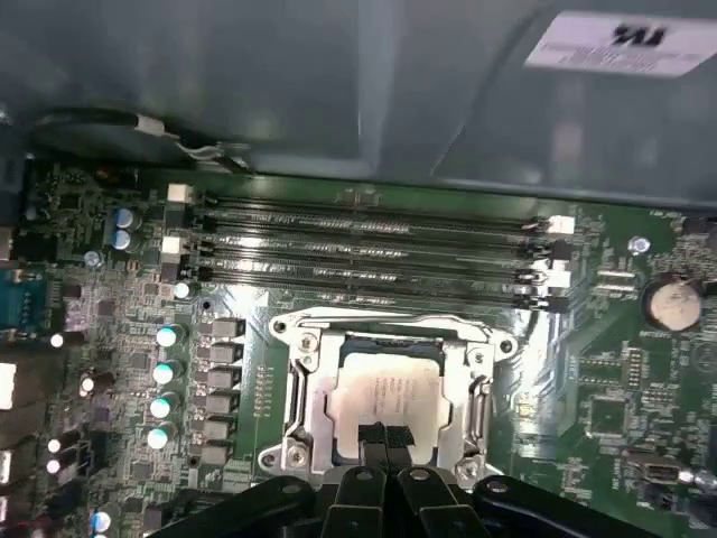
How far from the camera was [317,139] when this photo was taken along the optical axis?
154 mm

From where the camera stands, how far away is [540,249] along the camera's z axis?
0.17 meters

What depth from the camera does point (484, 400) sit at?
18.1 centimetres

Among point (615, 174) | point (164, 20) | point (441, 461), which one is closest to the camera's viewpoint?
point (164, 20)

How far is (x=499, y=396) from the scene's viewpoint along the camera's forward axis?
0.19 meters

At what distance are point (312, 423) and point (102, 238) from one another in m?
0.12

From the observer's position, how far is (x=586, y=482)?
0.608ft

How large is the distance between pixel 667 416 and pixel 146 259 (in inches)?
9.13

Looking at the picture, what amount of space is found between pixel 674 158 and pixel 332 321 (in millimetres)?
130

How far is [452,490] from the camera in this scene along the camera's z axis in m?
0.11

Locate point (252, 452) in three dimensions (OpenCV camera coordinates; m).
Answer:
(-0.045, 0.076, 0.188)

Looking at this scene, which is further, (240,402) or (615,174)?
(240,402)

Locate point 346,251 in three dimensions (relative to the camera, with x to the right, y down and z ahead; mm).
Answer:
(-5, -10, 187)

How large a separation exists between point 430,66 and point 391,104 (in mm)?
23

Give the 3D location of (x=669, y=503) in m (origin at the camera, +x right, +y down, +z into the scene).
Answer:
(0.125, 0.092, 0.176)

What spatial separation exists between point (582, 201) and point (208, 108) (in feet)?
0.50

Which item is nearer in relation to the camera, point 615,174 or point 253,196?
point 615,174

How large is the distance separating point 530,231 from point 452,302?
1.70 inches

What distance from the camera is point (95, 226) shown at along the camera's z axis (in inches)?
7.51

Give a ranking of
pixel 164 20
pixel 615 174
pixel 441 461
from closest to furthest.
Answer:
pixel 164 20, pixel 615 174, pixel 441 461

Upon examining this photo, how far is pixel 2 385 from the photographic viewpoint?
0.16 meters

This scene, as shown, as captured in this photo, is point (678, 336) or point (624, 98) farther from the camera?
point (678, 336)

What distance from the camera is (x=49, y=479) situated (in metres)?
0.18
